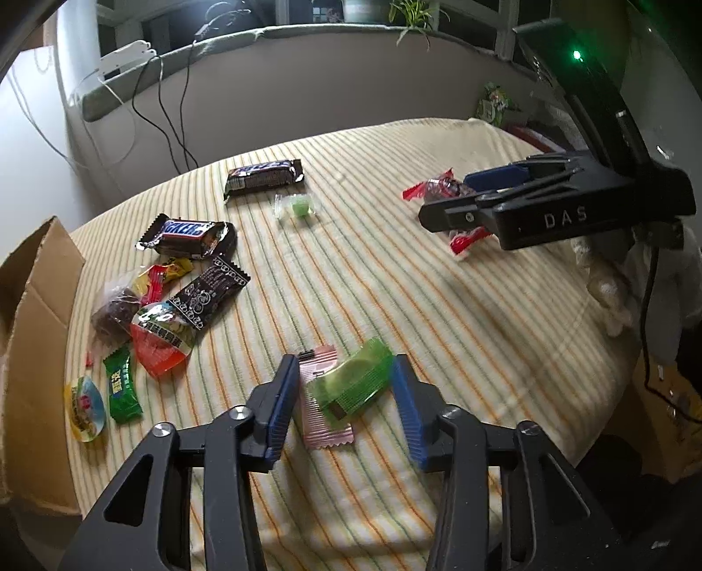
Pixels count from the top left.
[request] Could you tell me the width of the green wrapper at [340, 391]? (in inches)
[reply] Something like 0.8 in.
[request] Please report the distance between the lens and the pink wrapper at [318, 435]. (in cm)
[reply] It's 10.5 cm away.
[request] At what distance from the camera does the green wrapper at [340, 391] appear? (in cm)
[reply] About 11.4 cm.
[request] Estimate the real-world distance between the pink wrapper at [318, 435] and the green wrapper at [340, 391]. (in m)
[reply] Roughly 0.022 m in a straight line.
